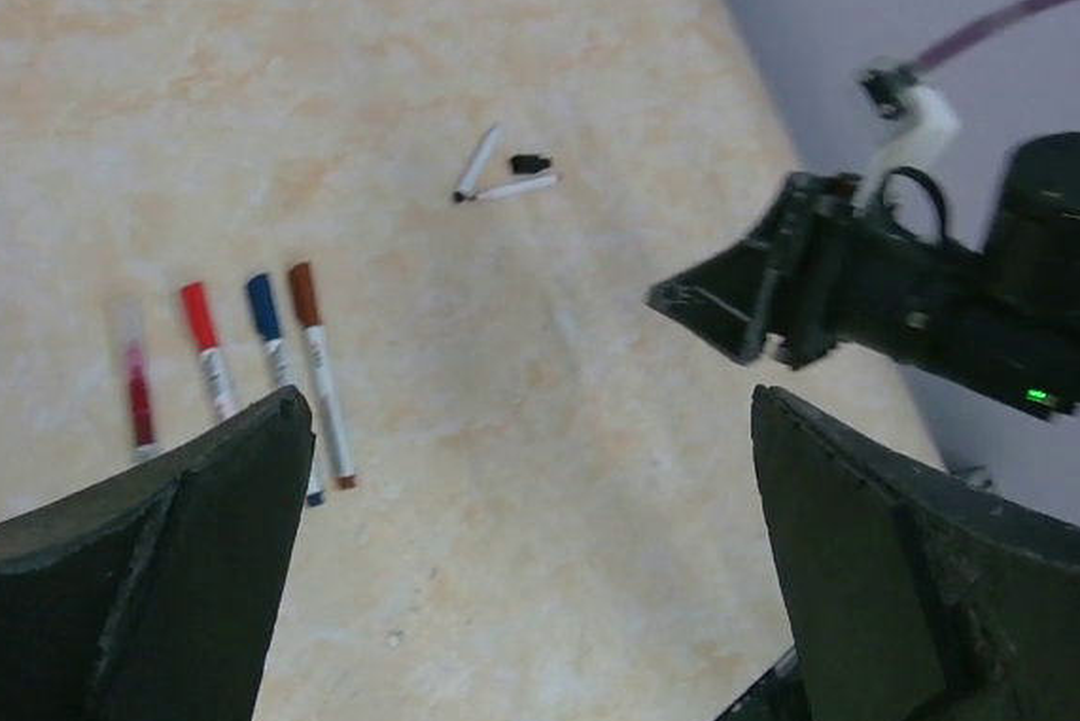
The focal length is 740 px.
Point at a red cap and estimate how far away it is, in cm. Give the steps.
Pixel: (193, 292)
Edge pixels: (191, 285), (207, 349)
Size in the image = √((207 - 191)² + (349 - 285)²) = 66 px
Actual size ≈ 3.8 cm
Depth = focal length · actual size / size in the image = 740 · 3.8 / 66 = 42.6 cm
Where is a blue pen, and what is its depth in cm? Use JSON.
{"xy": [265, 318], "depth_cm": 43.6}
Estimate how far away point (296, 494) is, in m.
0.137
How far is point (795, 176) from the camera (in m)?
0.351
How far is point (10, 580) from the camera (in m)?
0.063
